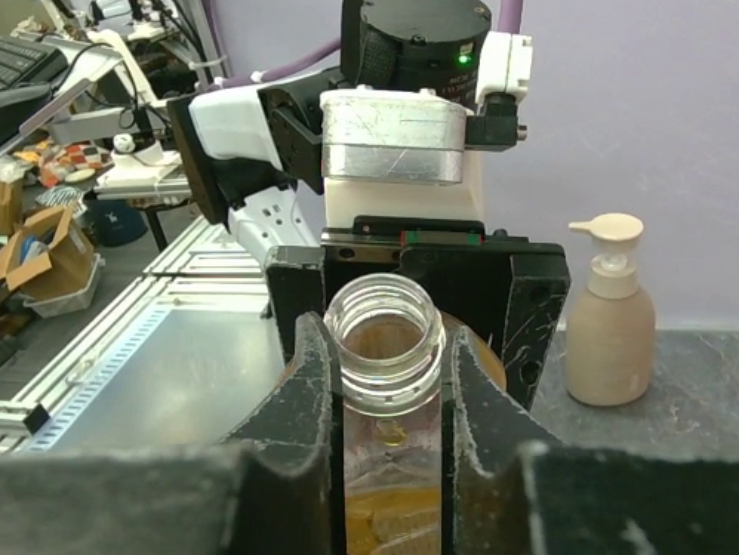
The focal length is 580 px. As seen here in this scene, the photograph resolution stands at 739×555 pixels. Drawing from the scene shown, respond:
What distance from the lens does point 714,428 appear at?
0.552 metres

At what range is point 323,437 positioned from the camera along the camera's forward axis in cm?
8.4

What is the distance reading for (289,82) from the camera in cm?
32.5

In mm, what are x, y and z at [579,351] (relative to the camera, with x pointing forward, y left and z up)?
(575, -213, -75)

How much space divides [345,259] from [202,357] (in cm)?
63.8

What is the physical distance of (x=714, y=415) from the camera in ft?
1.853

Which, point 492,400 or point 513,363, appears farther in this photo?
point 513,363

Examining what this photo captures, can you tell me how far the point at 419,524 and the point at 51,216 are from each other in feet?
9.469

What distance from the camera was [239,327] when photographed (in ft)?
2.774

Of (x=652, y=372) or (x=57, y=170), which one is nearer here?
(x=652, y=372)

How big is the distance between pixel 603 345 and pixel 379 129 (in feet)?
1.501

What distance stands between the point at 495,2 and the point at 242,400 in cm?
53.8

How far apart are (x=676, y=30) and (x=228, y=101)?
1.484 ft

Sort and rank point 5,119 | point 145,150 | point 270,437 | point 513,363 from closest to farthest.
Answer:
point 270,437 → point 513,363 → point 5,119 → point 145,150

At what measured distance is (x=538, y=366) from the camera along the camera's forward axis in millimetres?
220

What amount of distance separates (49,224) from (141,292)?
6.478 ft

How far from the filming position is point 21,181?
2.936 meters

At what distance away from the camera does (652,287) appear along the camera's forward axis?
731mm

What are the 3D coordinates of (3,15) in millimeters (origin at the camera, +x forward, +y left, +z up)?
(4170, 2559, 1839)

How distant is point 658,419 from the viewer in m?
0.575

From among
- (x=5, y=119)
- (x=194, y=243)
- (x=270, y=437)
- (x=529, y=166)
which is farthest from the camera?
(x=194, y=243)

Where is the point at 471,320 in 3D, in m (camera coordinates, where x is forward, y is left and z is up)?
(0.229, -0.041, -0.017)

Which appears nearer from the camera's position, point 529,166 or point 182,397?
point 529,166
